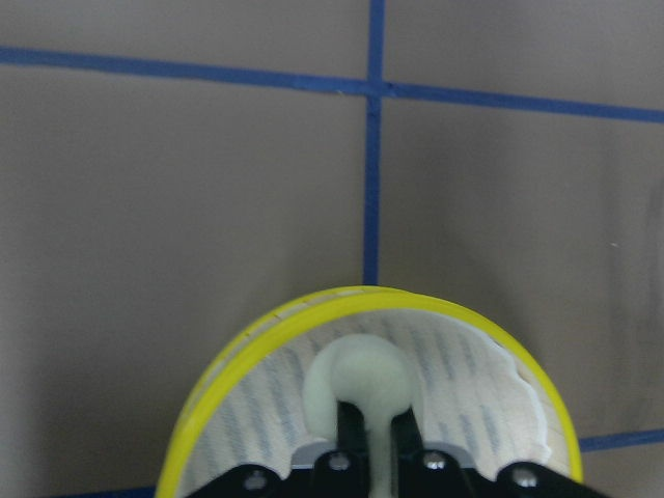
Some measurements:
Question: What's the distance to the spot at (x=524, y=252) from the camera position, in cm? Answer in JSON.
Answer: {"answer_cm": 32.7}

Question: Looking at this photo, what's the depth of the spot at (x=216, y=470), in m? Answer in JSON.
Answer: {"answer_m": 0.231}

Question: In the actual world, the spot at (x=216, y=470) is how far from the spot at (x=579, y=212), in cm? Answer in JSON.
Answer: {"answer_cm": 28.6}

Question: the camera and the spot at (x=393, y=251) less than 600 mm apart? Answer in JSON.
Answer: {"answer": true}

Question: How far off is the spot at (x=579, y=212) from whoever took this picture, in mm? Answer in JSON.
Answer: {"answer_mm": 339}

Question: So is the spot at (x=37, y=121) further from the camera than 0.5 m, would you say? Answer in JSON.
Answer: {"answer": false}

